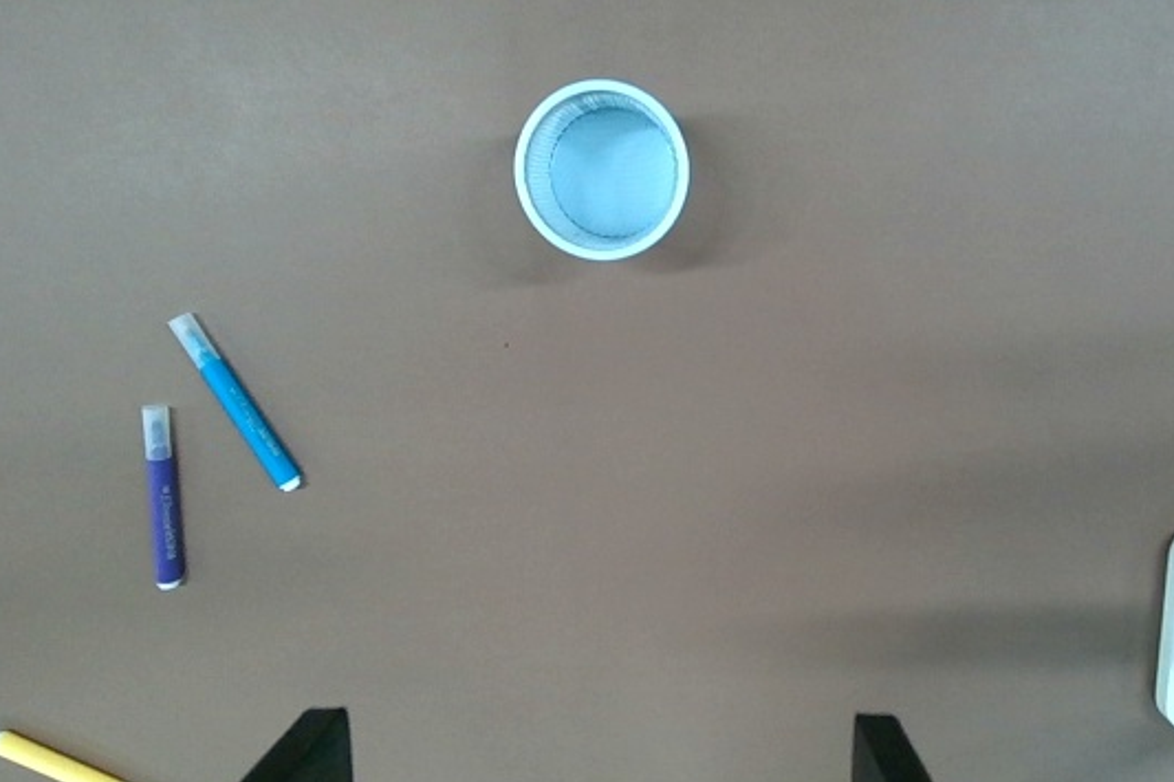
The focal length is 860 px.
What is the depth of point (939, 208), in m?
0.54
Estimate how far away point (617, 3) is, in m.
0.51
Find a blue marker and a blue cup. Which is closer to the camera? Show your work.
Blue marker: pixel (161, 470), depth ≈ 57.4 cm
Blue cup: pixel (602, 155), depth ≈ 52.1 cm
Depths: 52.1 < 57.4
Closer to the camera: blue cup
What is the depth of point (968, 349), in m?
0.56
